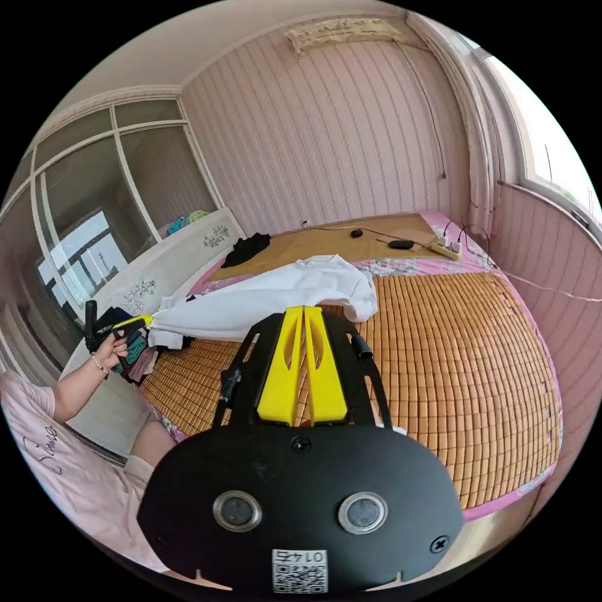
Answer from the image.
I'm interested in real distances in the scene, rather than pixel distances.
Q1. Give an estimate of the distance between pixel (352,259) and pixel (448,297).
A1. It's about 557 mm.

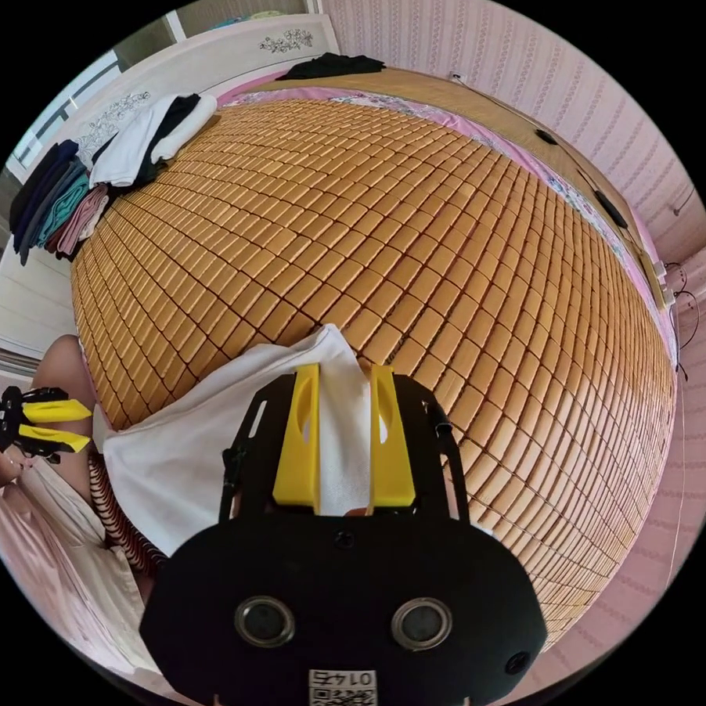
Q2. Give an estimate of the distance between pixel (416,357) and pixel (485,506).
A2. It's about 164 mm.

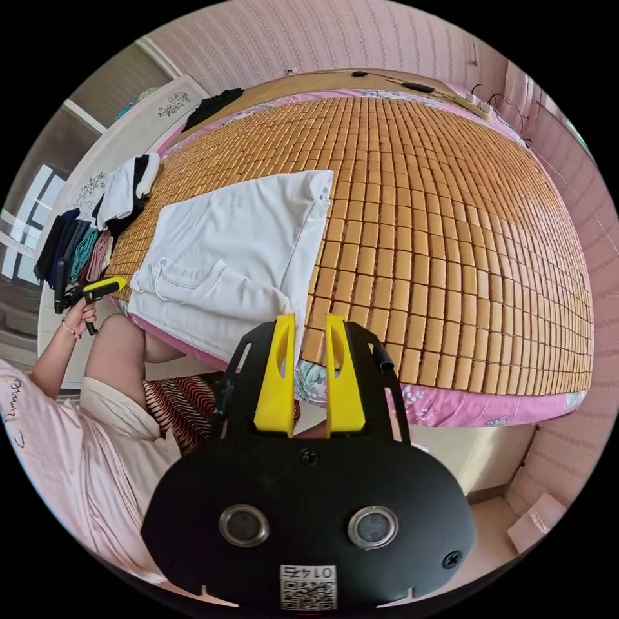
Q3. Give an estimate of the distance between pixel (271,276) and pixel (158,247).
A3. It's about 371 mm.

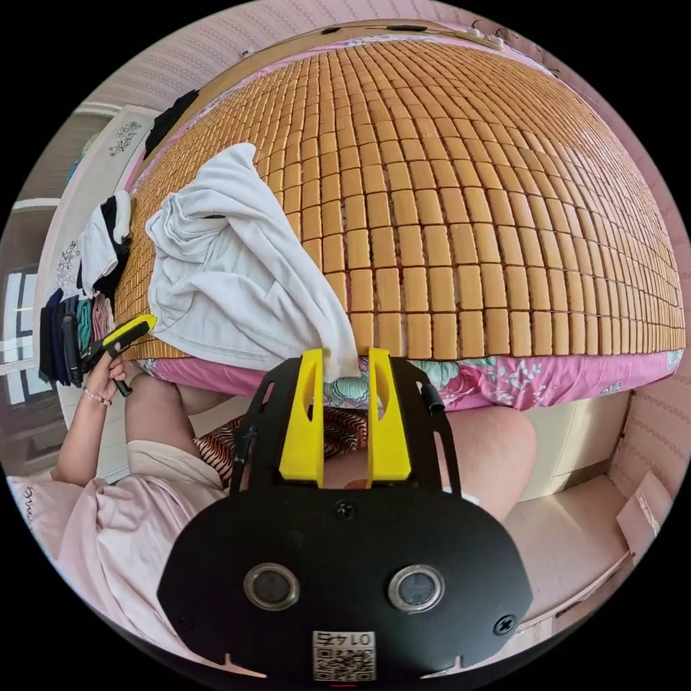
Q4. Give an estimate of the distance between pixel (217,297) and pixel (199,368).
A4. It's about 130 mm.

